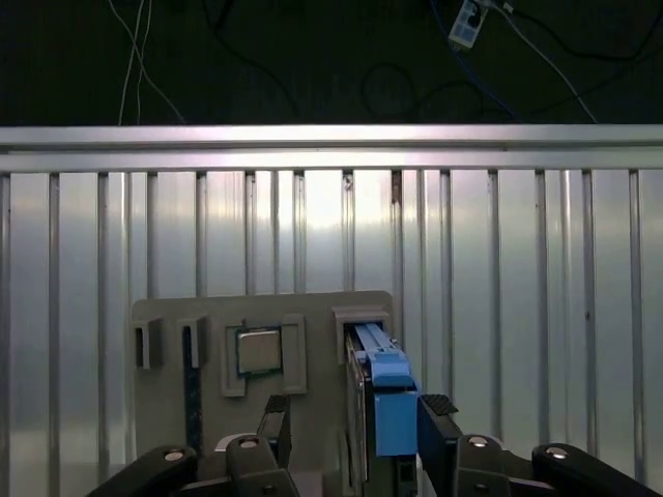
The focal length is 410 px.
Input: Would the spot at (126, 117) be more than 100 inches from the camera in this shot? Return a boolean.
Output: false
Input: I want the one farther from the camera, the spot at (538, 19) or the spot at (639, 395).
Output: the spot at (538, 19)
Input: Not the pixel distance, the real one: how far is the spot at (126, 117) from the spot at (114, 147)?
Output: 38.7 inches
